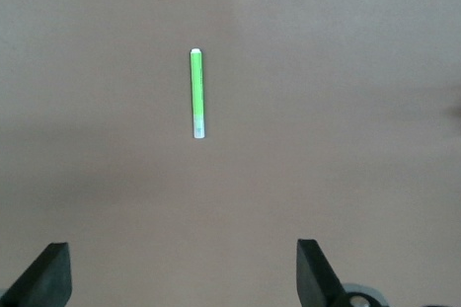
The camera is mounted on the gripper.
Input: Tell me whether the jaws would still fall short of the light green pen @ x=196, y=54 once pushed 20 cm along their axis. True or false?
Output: true
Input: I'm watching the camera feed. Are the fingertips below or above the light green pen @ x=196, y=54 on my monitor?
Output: below
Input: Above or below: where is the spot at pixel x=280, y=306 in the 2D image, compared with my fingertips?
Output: below
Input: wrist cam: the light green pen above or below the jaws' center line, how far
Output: up: 9.7 cm
